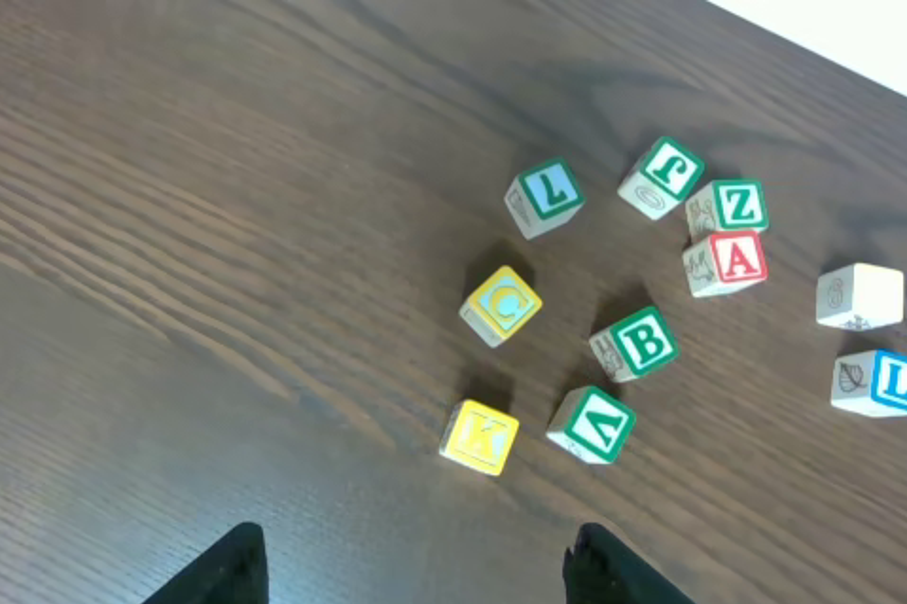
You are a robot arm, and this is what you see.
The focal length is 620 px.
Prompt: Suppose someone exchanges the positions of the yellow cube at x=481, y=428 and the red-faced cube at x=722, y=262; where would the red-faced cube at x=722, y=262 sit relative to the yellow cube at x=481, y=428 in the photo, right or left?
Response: Left.

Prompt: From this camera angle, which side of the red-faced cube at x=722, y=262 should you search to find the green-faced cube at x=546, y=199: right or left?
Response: Left.

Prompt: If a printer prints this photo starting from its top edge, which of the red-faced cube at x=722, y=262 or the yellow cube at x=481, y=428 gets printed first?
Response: The red-faced cube.

